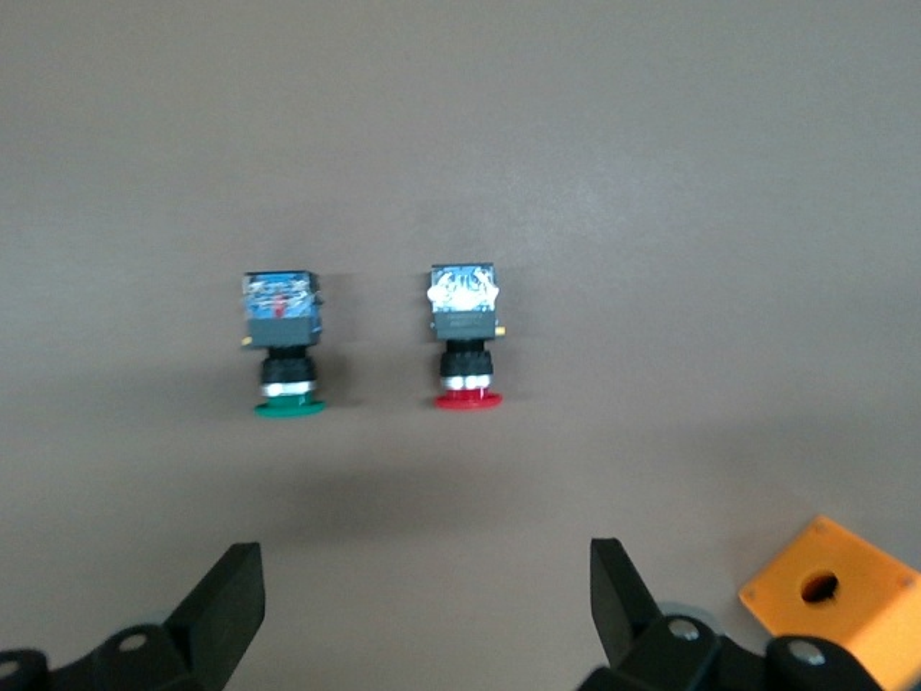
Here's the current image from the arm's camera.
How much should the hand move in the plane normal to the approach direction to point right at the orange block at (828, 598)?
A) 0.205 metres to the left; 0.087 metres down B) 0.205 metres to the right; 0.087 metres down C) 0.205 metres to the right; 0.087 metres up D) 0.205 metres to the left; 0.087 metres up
B
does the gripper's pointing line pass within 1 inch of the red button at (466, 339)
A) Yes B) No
B
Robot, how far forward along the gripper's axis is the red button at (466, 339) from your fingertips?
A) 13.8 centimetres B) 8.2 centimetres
A
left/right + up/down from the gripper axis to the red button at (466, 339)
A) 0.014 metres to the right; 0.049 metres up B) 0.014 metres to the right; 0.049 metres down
A
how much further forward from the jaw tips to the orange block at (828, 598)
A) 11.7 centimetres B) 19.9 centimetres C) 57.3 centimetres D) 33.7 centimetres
A
